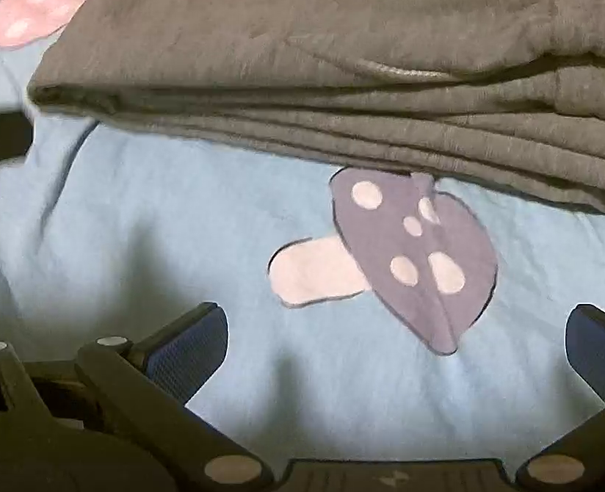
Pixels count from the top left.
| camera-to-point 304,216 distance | 236 millimetres |
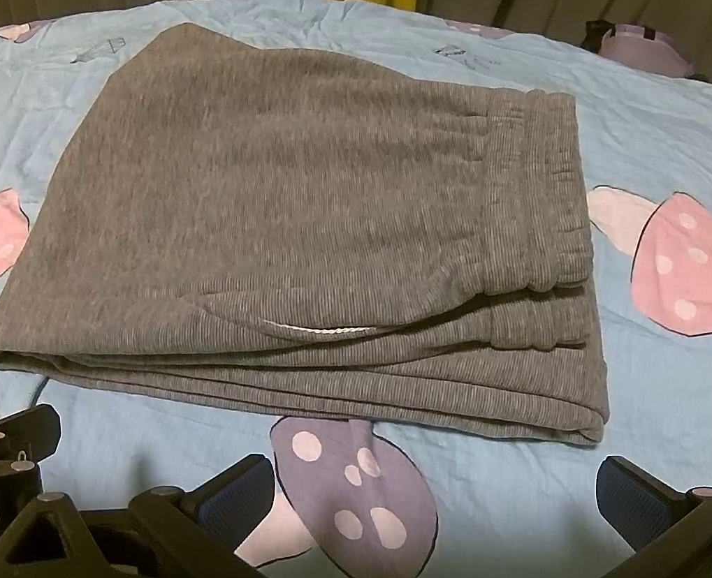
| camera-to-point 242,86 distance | 294 millimetres |
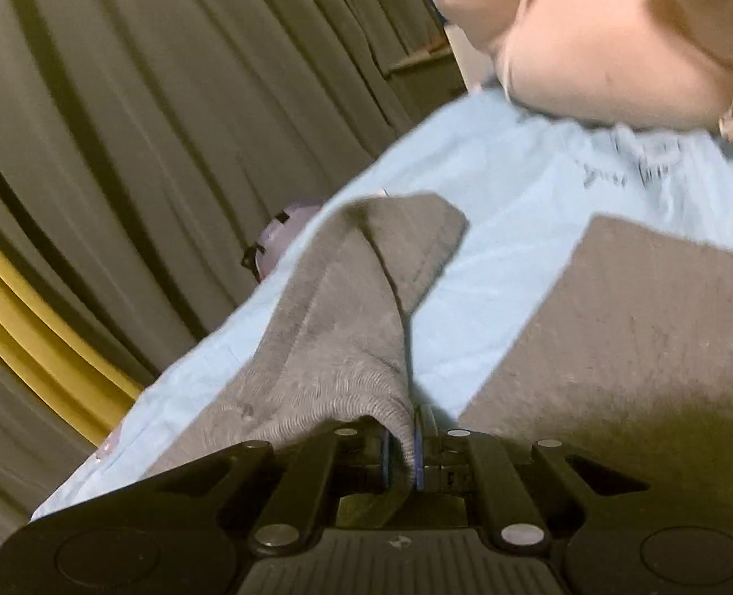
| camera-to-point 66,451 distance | 793 millimetres |
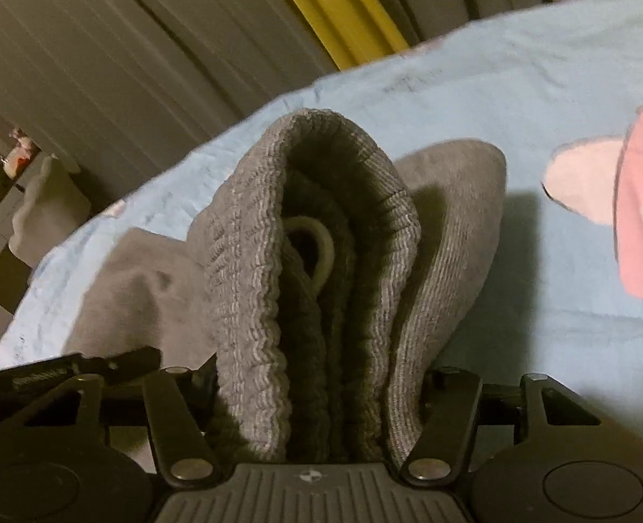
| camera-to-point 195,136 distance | 1374 millimetres |
